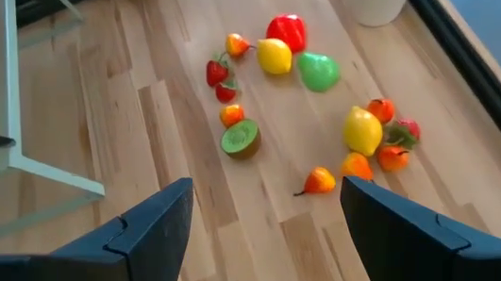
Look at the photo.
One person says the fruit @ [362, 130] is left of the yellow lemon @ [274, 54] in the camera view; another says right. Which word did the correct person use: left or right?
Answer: right
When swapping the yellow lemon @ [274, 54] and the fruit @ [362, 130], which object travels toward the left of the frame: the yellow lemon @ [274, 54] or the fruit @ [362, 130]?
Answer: the fruit
